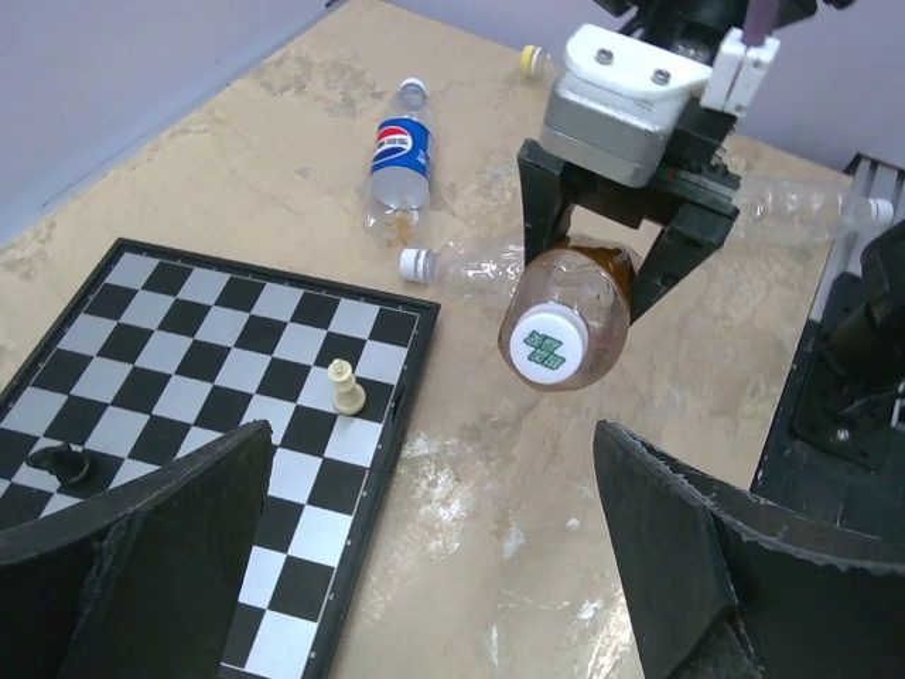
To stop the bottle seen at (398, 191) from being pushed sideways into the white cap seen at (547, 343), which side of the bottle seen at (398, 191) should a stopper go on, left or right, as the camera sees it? right
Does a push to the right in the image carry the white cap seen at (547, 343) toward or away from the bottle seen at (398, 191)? away from
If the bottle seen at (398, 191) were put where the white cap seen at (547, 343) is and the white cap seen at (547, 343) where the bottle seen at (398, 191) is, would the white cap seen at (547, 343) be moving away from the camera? yes
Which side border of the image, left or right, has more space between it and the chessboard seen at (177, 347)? right
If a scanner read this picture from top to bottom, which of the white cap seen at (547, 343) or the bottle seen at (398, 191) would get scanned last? the white cap
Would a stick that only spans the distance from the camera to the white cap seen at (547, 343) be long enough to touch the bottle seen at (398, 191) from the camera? no
